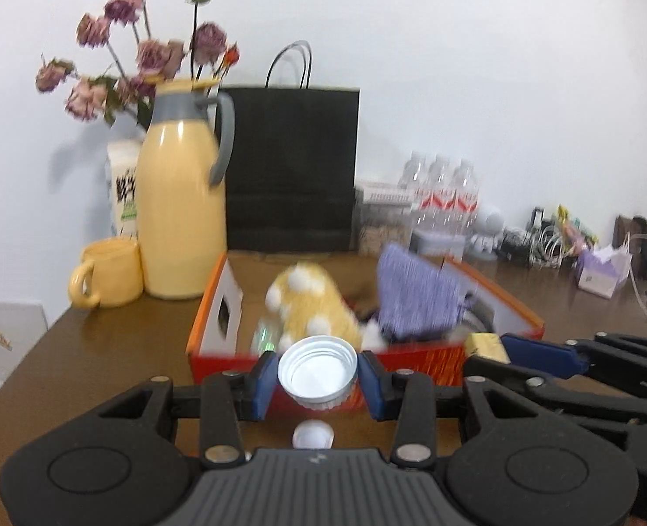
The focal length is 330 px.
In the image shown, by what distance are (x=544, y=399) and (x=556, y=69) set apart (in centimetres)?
101.2

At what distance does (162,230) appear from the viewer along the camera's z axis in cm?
41.1

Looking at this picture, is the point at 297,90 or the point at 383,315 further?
the point at 297,90

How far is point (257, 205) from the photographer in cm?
57.2

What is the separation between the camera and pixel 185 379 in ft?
0.932

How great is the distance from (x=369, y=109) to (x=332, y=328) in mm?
570

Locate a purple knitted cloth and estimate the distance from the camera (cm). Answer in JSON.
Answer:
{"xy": [418, 300], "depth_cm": 30.7}

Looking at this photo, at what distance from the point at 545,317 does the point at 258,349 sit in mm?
462

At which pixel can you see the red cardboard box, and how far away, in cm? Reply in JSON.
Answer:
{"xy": [216, 332], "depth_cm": 28.8}

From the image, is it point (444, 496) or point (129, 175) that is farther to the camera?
point (129, 175)

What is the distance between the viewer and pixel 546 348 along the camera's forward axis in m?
0.154

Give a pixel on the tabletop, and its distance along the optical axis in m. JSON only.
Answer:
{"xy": [115, 340], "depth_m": 0.328}

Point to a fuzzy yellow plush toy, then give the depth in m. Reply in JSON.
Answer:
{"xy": [317, 309], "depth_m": 0.250}

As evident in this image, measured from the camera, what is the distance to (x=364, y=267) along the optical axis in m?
0.461

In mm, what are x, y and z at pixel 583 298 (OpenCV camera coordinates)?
(552, 67, 529)

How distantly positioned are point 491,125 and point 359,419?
75.4cm

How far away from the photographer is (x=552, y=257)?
719 millimetres

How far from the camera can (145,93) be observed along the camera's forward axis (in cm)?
39.8

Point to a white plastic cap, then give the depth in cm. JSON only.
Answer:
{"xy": [318, 373], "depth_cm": 14.0}

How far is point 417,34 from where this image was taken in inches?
23.44

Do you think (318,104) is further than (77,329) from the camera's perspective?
Yes

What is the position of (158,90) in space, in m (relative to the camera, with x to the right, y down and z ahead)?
(-0.233, -0.248, 0.376)

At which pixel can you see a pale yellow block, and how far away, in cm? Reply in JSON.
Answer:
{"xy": [488, 346], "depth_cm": 17.1}
